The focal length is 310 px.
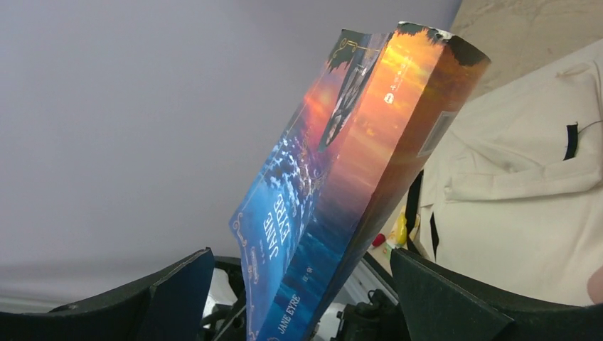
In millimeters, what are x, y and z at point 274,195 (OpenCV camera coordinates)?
(-27, 18, 259)

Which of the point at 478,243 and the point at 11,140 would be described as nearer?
the point at 478,243

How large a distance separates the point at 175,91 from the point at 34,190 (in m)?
0.341

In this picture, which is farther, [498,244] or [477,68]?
[498,244]

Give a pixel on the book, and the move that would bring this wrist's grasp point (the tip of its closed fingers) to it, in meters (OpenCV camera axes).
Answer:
[334, 199], offset (0.015, -0.024, -0.007)

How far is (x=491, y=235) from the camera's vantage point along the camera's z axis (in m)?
0.447

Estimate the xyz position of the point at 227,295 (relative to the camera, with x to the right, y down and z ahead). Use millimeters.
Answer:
(-122, 185, 469)

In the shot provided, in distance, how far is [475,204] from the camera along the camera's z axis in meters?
0.491

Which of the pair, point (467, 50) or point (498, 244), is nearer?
point (467, 50)

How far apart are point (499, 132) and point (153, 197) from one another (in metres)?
0.686

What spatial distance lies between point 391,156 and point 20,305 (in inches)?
34.48

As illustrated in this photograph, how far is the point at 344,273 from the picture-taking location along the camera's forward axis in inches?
6.32

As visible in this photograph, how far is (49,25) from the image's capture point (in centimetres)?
54.9

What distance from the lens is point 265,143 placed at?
0.730 m

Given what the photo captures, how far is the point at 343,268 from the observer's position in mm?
156

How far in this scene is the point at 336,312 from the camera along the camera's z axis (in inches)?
22.29

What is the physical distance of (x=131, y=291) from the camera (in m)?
0.085

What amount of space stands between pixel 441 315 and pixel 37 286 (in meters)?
0.870
